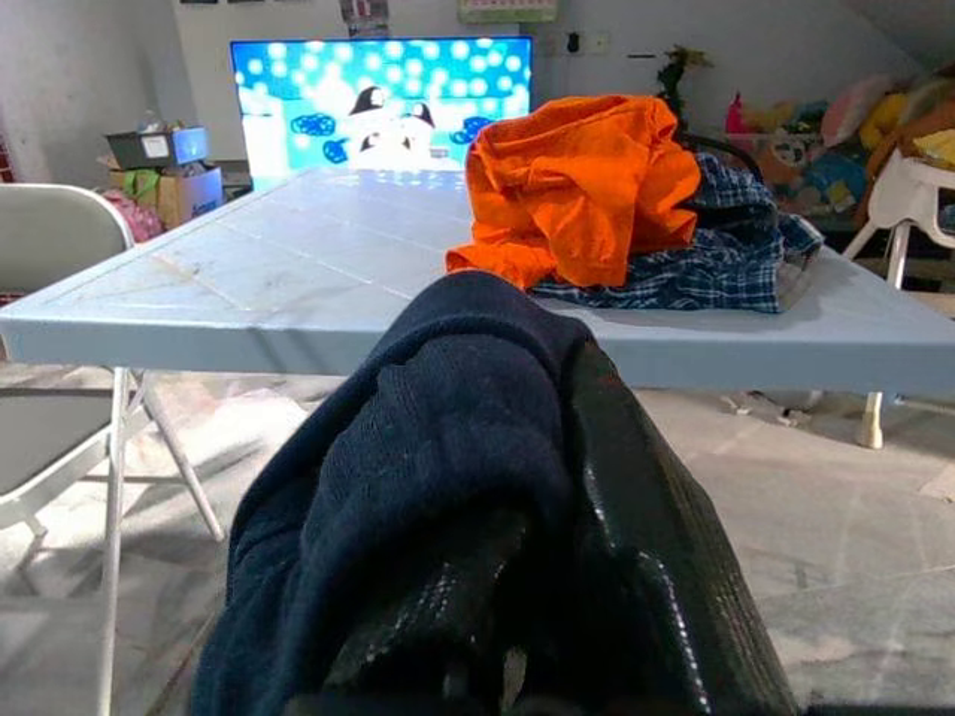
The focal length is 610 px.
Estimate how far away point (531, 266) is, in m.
0.526
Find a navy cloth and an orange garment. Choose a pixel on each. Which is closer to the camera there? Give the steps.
Navy cloth: at (445, 421), depth ≈ 6.4 cm
Orange garment: at (578, 182), depth ≈ 46.4 cm
Compare the depths: 6.4 < 46.4
Answer: navy cloth
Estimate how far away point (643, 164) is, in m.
0.470
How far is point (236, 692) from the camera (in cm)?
7.3
